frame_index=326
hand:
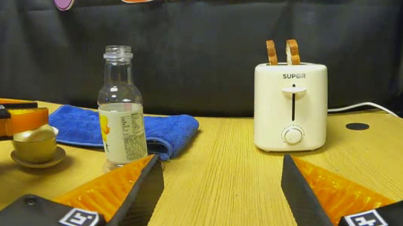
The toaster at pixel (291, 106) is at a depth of 15.7 in.
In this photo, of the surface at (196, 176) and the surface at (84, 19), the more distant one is the surface at (84, 19).
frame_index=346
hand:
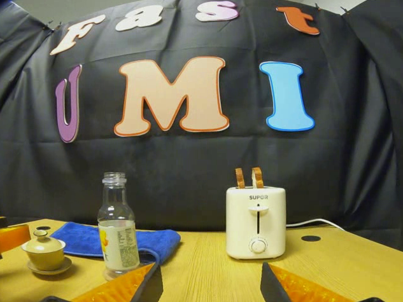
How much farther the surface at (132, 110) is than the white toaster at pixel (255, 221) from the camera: 12.0 in.
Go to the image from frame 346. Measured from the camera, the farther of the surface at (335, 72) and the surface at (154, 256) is the surface at (335, 72).
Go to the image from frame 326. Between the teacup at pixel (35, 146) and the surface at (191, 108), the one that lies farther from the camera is the surface at (191, 108).
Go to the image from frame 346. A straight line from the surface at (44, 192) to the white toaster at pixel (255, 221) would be 31.4 in long.
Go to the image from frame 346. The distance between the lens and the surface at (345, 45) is 26.3 in.
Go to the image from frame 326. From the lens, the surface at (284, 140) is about 16.4 in away.
